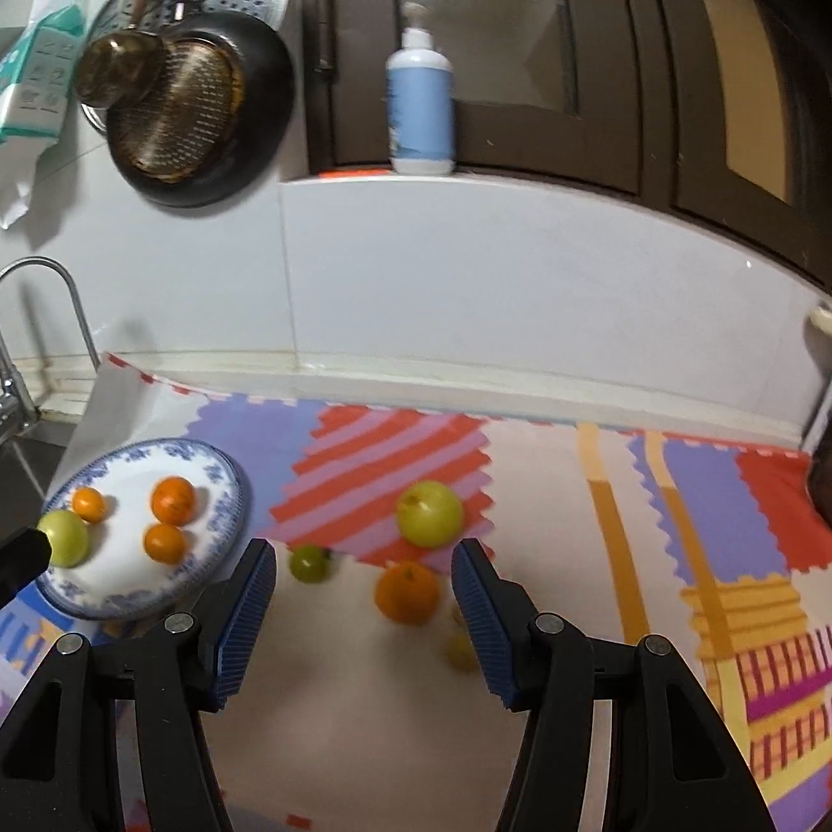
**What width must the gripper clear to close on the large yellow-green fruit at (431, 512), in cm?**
4.9 centimetres or so.

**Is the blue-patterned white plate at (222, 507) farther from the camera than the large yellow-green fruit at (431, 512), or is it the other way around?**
The more distant is the blue-patterned white plate.

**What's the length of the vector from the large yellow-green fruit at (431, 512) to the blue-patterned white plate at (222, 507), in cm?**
Roughly 17.1 centimetres in a straight line.

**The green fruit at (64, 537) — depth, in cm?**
24.7 centimetres from the camera.

